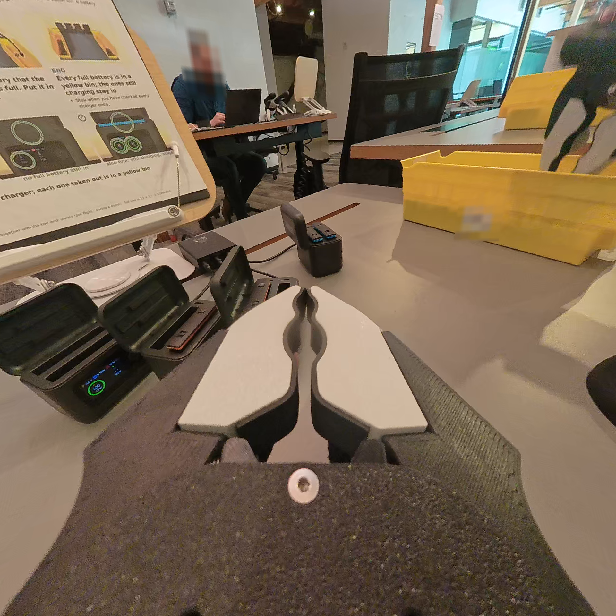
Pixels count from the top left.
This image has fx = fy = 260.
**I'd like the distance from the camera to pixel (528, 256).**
13.9 inches or so.

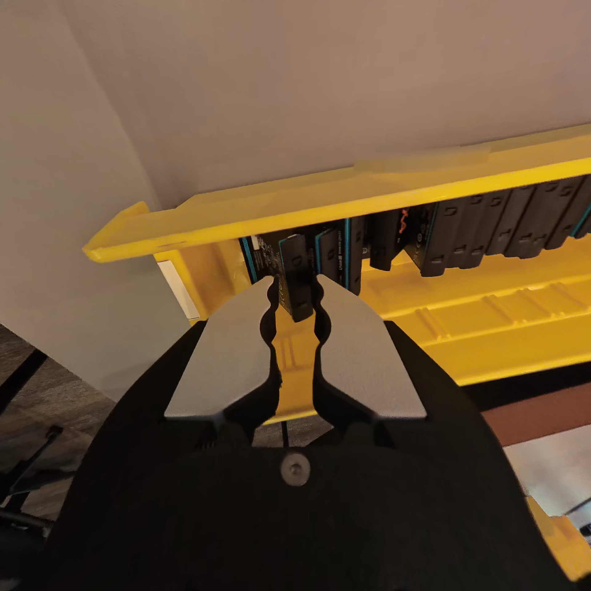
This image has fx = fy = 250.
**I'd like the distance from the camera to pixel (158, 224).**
3.3 inches or so.

